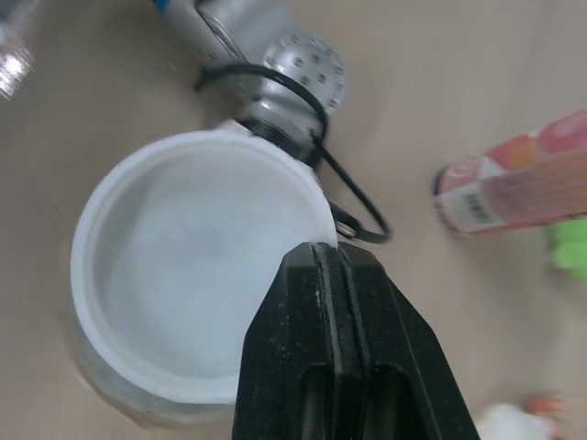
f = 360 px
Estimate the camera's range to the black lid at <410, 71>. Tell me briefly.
This image doesn't seem to have a black lid in it.
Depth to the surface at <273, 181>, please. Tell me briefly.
It's 10.7 centimeters away.
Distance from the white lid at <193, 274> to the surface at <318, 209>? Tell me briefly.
Just about 4.3 centimeters.
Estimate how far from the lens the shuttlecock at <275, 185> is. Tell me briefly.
I don't see any shuttlecock in this image.
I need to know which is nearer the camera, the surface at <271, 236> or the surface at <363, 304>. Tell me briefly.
The surface at <363, 304> is nearer the lens.
